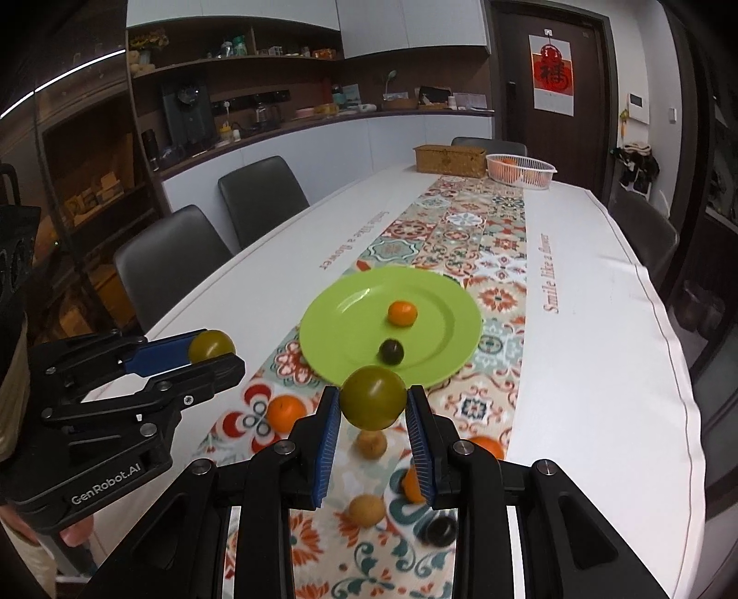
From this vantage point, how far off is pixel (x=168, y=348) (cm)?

13 cm, roughly.

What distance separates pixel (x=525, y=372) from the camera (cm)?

About 28 cm from the camera.

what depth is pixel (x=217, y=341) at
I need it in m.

Roughly 0.14 m from the viewpoint.

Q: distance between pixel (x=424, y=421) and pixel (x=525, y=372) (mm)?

Roughly 245 mm in a straight line.

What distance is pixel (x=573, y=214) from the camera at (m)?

Approximately 0.61 m.

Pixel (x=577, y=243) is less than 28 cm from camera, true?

No

